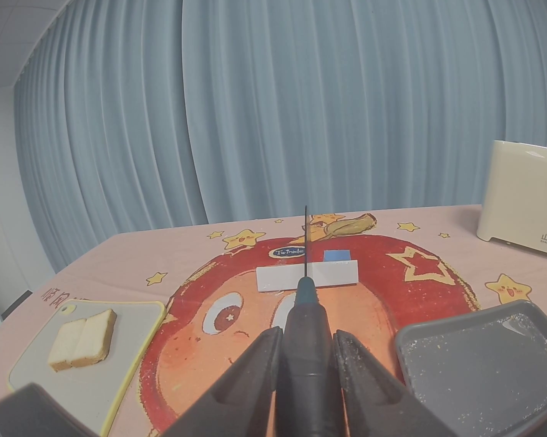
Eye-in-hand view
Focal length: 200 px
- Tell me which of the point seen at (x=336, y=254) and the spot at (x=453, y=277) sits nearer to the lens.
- The spot at (x=453, y=277)
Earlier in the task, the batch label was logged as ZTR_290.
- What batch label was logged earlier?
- ZTR_290
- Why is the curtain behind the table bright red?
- It isn't red; it's greyish blue.
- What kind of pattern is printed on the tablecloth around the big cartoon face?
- It has yellow cartoon stars scattered on a pink background.
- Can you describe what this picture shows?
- A gripper reaches over a table with a cartoon-print cloth, with bread on a board at the left, a dark grey tray and a cream-coloured appliance at the right, and a curtain behind.
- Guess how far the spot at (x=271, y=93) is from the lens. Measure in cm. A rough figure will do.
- Approximately 80 centimeters
